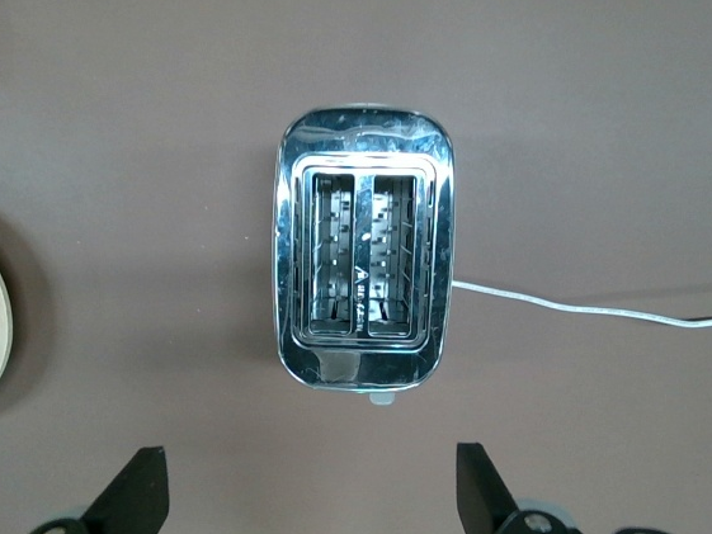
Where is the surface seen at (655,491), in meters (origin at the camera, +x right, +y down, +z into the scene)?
(0.395, 0.296, 0.646)

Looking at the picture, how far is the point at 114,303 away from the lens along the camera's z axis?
0.616 meters

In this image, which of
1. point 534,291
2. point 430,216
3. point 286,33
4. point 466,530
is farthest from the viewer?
point 534,291

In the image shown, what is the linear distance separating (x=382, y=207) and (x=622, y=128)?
33.3cm

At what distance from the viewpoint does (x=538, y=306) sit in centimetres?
61.3

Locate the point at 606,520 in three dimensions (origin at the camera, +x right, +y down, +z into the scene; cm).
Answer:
(33.4, 33.9, 65.2)

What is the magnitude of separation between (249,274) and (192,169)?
14.5 centimetres

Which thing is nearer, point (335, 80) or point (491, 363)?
point (335, 80)

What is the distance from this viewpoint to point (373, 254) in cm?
47.1

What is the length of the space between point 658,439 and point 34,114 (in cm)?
88.3

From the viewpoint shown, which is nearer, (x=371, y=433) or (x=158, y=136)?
(x=158, y=136)

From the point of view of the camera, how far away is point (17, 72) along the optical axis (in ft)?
1.896

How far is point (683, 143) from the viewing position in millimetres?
586

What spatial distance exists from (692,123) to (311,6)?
1.528 feet

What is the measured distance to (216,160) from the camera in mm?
592

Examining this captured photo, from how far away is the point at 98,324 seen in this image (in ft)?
2.033

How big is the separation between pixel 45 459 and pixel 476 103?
72.5 cm

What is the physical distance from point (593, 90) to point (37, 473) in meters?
0.864

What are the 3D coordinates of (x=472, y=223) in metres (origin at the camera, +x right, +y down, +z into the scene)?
(0.141, -0.052, 0.600)

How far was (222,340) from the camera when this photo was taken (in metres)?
0.622

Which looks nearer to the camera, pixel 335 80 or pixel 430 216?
pixel 430 216

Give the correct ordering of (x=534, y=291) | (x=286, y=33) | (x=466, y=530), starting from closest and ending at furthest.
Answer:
(x=466, y=530) → (x=286, y=33) → (x=534, y=291)

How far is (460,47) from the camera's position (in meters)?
0.573
